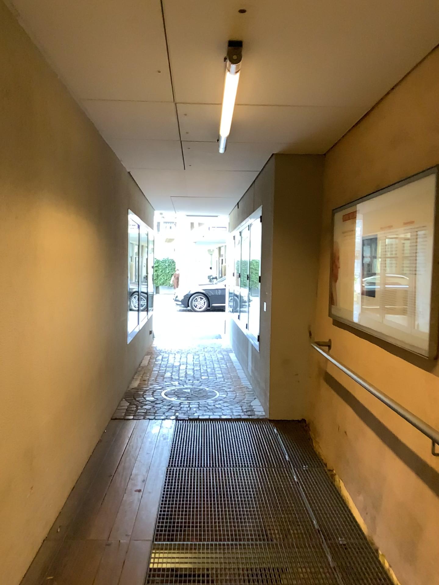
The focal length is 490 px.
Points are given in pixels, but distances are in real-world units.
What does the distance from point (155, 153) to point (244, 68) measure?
7.36 feet

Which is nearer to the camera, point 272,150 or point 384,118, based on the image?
point 384,118

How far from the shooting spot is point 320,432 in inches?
162

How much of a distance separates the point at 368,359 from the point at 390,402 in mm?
533

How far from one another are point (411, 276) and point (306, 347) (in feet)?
7.80

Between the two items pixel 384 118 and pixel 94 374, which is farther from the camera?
pixel 94 374

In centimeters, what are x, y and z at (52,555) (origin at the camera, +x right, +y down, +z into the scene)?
(-86, 136, 251)

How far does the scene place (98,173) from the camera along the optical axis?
3926 millimetres

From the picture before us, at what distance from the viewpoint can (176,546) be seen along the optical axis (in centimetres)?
264

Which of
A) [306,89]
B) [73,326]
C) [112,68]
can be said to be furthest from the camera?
[73,326]

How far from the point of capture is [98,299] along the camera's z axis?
4016 mm

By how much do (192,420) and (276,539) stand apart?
198cm

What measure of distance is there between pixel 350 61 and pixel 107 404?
11.3ft

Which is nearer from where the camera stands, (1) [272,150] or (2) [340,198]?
(2) [340,198]

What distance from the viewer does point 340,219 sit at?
387 cm

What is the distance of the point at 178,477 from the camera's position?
3.43 metres

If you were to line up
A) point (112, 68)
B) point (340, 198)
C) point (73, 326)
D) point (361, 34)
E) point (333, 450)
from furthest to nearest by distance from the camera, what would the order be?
1. point (340, 198)
2. point (333, 450)
3. point (73, 326)
4. point (112, 68)
5. point (361, 34)

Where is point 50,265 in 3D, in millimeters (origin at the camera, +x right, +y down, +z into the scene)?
(-935, -141, 2682)

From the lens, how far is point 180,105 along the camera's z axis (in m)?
3.19

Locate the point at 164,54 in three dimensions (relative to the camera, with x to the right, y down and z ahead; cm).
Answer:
(-28, -118, 244)

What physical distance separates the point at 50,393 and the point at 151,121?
6.73 feet

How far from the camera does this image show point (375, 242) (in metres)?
3.01

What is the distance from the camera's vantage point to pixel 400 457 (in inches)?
99.7
